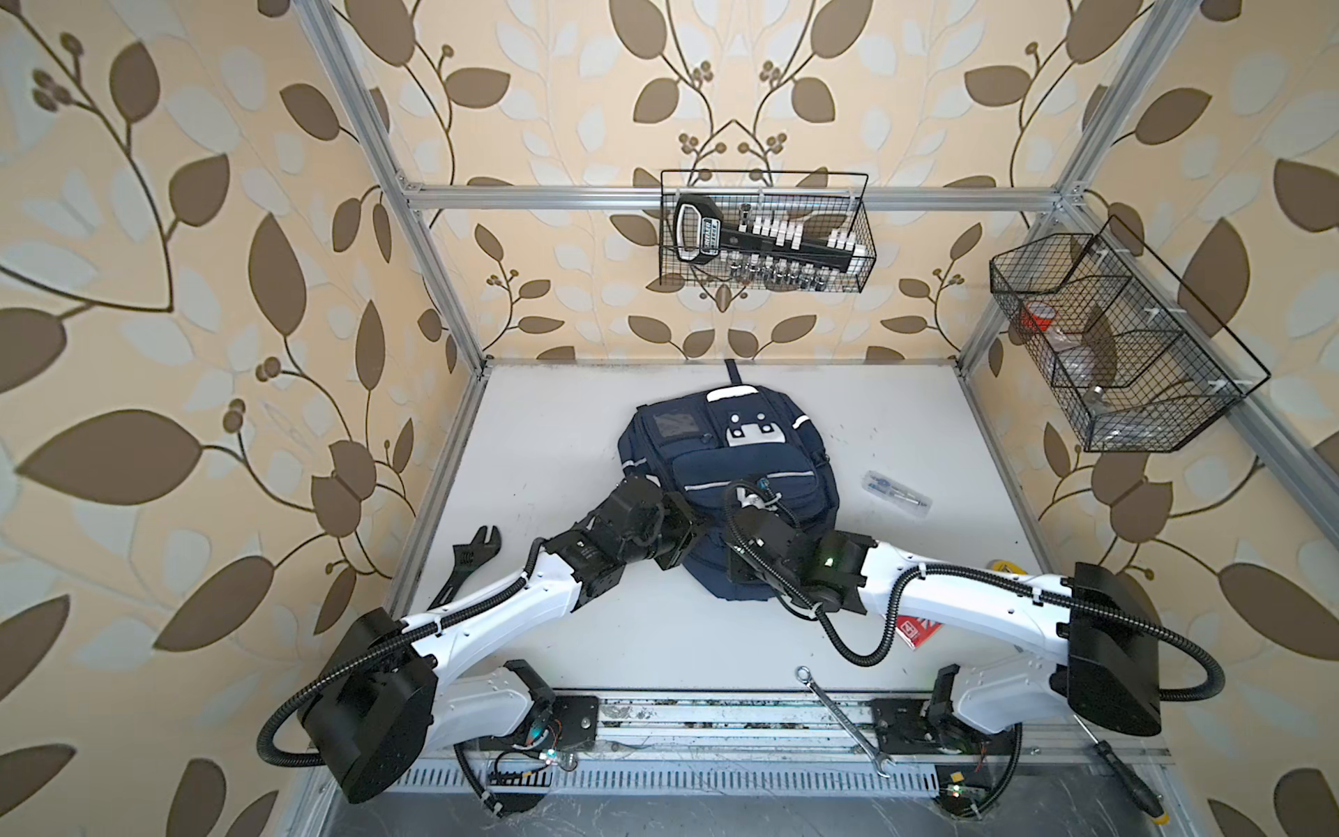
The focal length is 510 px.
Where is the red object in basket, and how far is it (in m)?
(1040, 314), 0.816 m
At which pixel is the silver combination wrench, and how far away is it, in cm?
(804, 674), 79.9 cm
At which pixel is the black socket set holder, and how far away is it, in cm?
(701, 234), 87.6 cm
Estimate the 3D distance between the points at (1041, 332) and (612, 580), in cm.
77.6
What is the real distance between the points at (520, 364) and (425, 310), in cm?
24.0
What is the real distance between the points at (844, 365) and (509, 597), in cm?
95.5
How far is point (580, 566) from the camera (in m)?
0.588
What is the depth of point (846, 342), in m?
1.220
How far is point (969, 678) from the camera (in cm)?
63.3
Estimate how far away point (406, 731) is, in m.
0.416
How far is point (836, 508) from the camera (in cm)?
91.3
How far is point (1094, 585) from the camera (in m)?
0.438
